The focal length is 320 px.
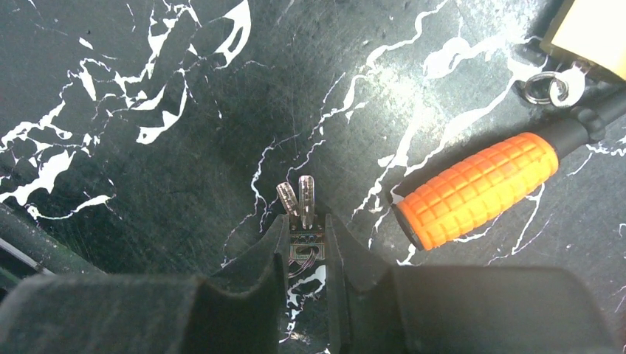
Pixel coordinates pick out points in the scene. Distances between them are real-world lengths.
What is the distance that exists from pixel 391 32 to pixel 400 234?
90 mm

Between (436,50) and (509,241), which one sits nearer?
(436,50)

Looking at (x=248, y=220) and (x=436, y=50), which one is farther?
(x=248, y=220)

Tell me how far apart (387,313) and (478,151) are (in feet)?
0.41

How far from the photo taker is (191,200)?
0.15 m

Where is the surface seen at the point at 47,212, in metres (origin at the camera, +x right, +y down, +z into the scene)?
(-0.131, 0.016, 0.155)

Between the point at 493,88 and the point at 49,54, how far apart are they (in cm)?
19.2

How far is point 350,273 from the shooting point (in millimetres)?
78

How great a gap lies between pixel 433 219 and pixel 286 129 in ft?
0.24

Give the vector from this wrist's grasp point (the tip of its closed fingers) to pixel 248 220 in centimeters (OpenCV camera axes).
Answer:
(-2.3, 0.2, 0.5)

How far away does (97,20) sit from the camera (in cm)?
13.3

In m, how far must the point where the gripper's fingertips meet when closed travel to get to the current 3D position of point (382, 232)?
0.04

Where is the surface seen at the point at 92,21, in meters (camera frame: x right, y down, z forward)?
(-0.093, -0.067, 0.133)

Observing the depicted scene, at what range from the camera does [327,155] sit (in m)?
0.14

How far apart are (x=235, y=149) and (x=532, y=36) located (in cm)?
13.4

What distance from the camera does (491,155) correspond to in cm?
12.6

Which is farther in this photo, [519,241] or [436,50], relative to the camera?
[519,241]

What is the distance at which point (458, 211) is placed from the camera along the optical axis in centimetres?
12.3

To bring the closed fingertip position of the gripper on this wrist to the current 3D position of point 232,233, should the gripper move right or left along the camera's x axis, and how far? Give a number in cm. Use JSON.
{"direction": "left", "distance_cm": 3.1}

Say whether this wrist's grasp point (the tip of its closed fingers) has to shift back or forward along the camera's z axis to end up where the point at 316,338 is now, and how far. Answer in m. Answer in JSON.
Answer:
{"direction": "forward", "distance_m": 0.021}

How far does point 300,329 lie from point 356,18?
0.15 meters

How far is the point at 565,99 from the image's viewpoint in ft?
0.42

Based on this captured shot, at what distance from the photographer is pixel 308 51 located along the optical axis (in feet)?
0.44

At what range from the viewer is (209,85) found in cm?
13.8

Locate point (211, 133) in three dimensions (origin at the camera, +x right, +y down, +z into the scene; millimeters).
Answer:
(-46, -21, 144)
